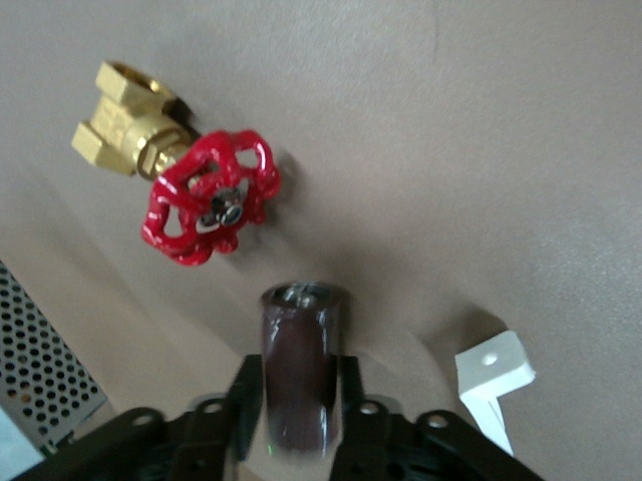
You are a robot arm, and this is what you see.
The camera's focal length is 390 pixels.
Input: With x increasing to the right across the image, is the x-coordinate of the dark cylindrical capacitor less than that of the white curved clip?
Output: Yes.
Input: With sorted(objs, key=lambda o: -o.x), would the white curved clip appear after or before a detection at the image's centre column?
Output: Before.
